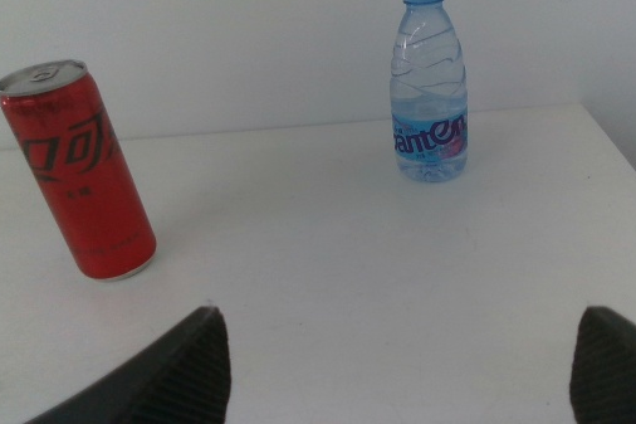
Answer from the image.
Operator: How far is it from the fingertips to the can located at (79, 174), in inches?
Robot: Estimated at 12.5 in.
